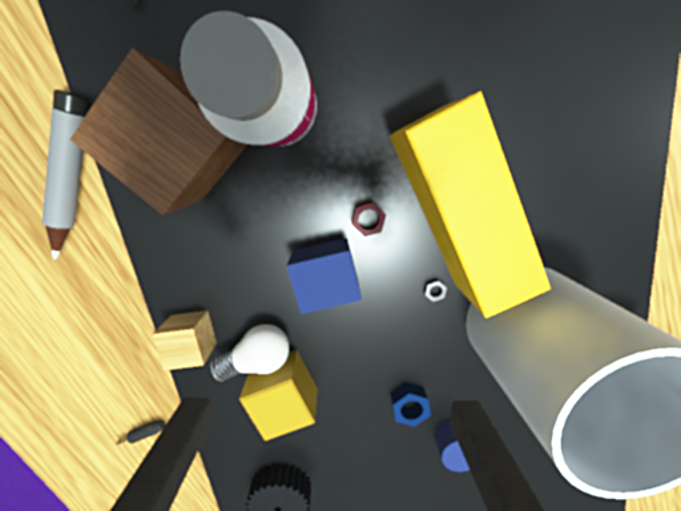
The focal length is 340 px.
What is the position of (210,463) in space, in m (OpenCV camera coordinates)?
(-0.105, 0.168, 0.278)

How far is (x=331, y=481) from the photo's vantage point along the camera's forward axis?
286 mm

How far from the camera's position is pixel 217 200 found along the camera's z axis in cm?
21.6

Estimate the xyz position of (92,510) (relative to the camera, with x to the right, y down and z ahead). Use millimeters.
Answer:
(-210, 216, 291)

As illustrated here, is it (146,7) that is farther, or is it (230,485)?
(230,485)

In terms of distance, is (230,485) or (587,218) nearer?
(587,218)

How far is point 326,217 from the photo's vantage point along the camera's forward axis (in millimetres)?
221

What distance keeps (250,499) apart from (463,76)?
329mm

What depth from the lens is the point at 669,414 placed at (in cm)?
17.2

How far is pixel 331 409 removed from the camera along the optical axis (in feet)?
0.868

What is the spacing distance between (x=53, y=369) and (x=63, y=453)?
0.078m

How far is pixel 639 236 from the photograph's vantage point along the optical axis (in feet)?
0.748

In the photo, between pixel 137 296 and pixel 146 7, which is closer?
pixel 146 7

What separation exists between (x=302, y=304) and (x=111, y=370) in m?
0.162

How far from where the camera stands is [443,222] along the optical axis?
174mm

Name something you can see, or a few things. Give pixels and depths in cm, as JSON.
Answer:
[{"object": "bottle", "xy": [248, 79], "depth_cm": 10.9}, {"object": "bulb", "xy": [253, 353], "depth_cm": 21.5}, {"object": "block", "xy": [323, 276], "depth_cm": 20.0}, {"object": "nut", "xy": [375, 225], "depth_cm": 21.7}]

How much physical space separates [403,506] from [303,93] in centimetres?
32.9

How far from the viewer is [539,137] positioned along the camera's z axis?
0.684 ft
